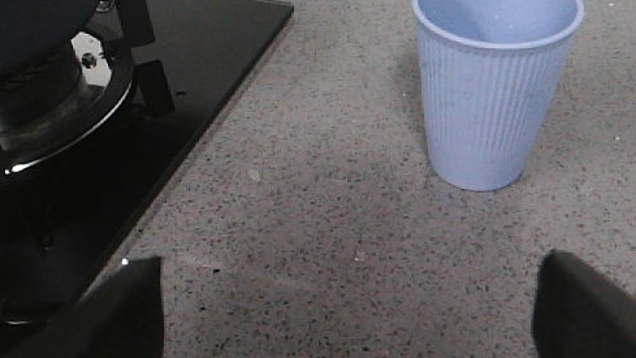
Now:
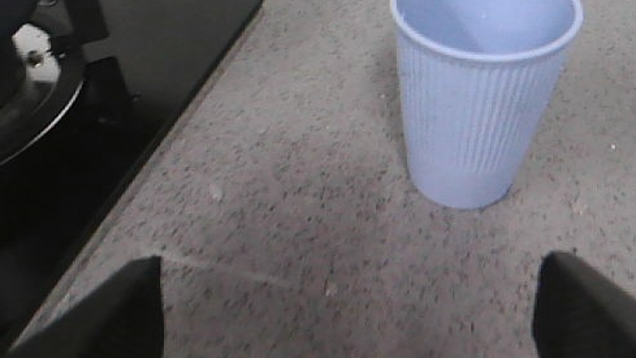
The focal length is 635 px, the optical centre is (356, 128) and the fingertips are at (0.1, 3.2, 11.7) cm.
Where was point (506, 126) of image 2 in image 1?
[516, 112]
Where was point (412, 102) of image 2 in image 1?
[432, 90]
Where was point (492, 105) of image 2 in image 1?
[503, 91]
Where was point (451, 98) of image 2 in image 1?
[467, 85]
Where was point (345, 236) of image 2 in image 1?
[371, 213]
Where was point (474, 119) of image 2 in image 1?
[487, 104]
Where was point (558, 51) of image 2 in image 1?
[563, 41]
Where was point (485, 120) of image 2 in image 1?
[497, 105]
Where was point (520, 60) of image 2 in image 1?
[528, 48]
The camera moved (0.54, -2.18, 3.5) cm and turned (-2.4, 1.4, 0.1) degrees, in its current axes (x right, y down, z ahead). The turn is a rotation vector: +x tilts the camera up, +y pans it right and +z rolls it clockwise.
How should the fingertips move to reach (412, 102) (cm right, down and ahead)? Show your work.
In image 1: (432, 90)
Lens distortion: small
With the camera's turn undone = (432, 90) rotated by (2.4, -1.4, -0.1) degrees = (416, 63)
Shift in y = 63 - 102 = -39 px
Pixels from centre = 63 - 128 = -65 px
Depth = (focal length * move down - pixels from centre * move ahead) / shift = (635 * (-2.18) - (-65) * 3.5) / (-39) = (-1384.3 - (-227.5)) / (-39) = -1156.8 / (-39) = 29.7 cm
Right of the camera = (x - centre x) * depth / focal length = (412 - 356) * 29.7 / 635 = 2.6 cm
Down from the camera = (y - centre y) * depth / focal length = (102 - 128) * 29.7 / 635 = -1.2 cm
Offset = (right, down, depth) - fingertips = (2.6, -1.2, 29.7) - (0.1, 3.2, 11.7) = (2.5, -4.4, 18.0) cm
If I closed now, would that point be between the fingertips? no
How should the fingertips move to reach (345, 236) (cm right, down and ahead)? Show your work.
In image 1: (371, 213)
Lens distortion: small
With the camera's turn undone = (371, 213) rotated by (2.4, -1.4, -0.1) degrees = (356, 186)
Shift in y = 186 - 236 = -50 px
Pixels from centre = 186 - 128 = 58 px
Depth = (focal length * move down - pixels from centre * move ahead) / shift = (635 * (-2.18) - 58 * 3.5) / (-50) = (-1384.3 - 203) / (-50) = -1587.3 / (-50) = 31.7 cm
Right of the camera = (x - centre x) * depth / focal length = (345 - 356) * 31.7 / 635 = -0.5 cm
Down from the camera = (y - centre y) * depth / focal length = (236 - 128) * 31.7 / 635 = 5.4 cm
Offset = (right, down, depth) - fingertips = (-0.5, 5.4, 31.7) - (0.1, 3.2, 11.7) = (-0.6, 2.2, 20.0) cm
If I closed now, would that point be between the fingertips? no
